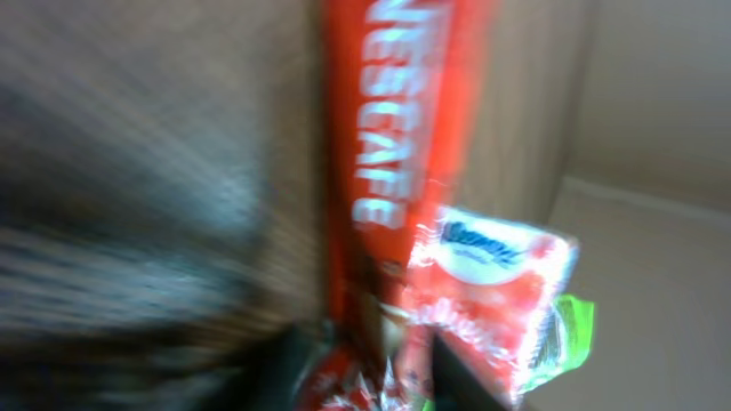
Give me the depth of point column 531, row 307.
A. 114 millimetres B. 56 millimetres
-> A.
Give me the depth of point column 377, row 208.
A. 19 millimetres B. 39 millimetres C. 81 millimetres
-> C.
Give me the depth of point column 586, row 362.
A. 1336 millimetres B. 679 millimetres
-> B.
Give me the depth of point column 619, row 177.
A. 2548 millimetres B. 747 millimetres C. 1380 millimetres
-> B.
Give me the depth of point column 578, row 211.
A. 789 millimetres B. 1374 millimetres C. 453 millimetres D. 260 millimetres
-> A.
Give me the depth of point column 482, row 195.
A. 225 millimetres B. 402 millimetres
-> A.
